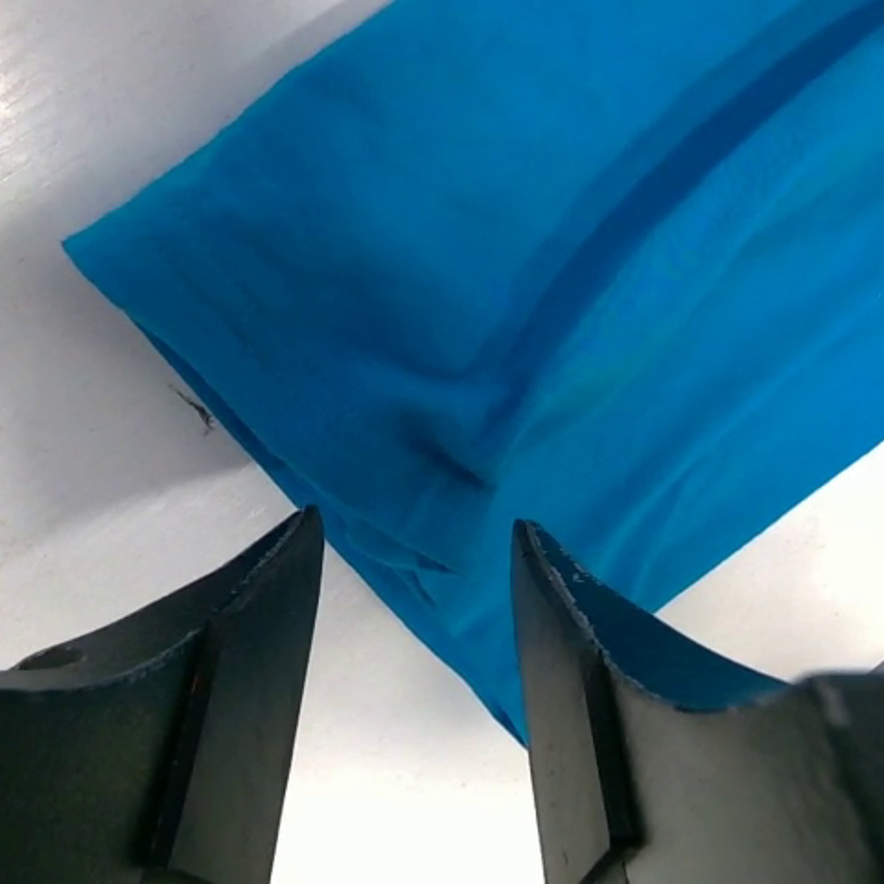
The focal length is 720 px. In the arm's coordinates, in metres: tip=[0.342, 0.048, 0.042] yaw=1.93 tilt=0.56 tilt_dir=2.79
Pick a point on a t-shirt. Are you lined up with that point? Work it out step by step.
T-shirt: at (595, 240)
Spot straight below the gripper: (382, 480)
Error right in the image ≈ 0.054 m
Error up in the image ≈ 0.051 m
Image right, in the arm's axes = (cos(yaw), sin(yaw)) = (cos(1.93), sin(1.93)) = (-0.352, 0.936)
Image up, in the arm's axes = (-sin(yaw), cos(yaw)) = (-0.936, -0.352)
Move = error right × image right + error up × image up = 0.054 × (-0.352, 0.936) + 0.051 × (-0.936, -0.352) = (-0.067, 0.033) m
New position = tip + move = (0.342, 0.048) + (-0.067, 0.033) = (0.275, 0.081) m
Length of the move = √((-0.067)² + 0.033²) = 0.075 m
Lined up (within 0.02 m)? 0.075 ≥ 0.02, so no
